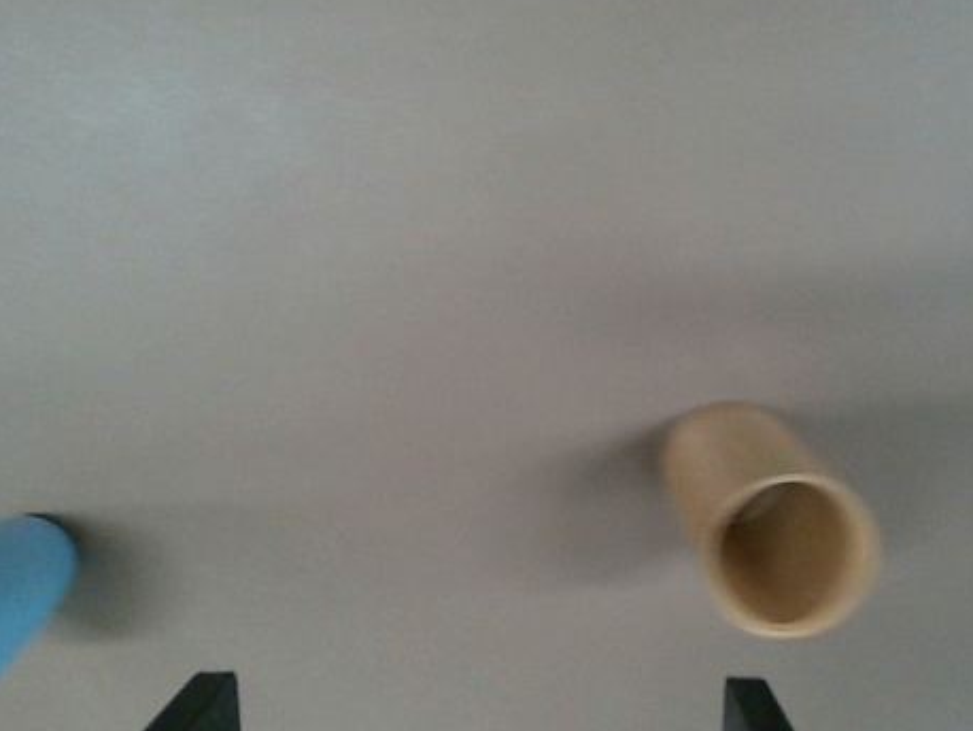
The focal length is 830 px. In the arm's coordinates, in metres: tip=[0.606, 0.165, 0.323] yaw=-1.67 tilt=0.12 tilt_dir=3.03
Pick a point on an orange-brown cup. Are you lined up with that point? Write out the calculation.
Orange-brown cup: at (774, 521)
Where the gripper would land: (520, 368)
Offset right in the picture ~ 0.145 m
Offset up in the picture ~ -0.088 m
Picture right, in the arm's axes = (cos(yaw), sin(yaw)) = (cos(-1.67), sin(-1.67)) = (-0.099, -0.995)
Picture up, in the arm's axes = (-sin(yaw), cos(yaw)) = (0.995, -0.099)
Move = offset right * picture right + offset up * picture up = 0.145 * (-0.099, -0.995) + (-0.088) * (0.995, -0.099) = (-0.102, -0.136) m
Goal = tip + move = (0.606, 0.165) + (-0.102, -0.136) = (0.504, 0.029) m
Distance to move = sqrt((-0.102)**2 + (-0.136)**2) = 0.170 m
Lined up (within 0.02 m)? 0.170 >= 0.02, so no
